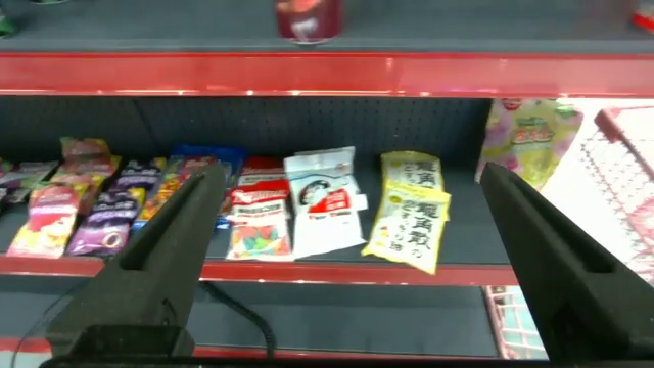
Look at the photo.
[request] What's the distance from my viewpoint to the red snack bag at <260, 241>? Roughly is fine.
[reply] about 64 cm
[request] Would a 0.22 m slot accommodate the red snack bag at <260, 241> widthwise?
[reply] yes
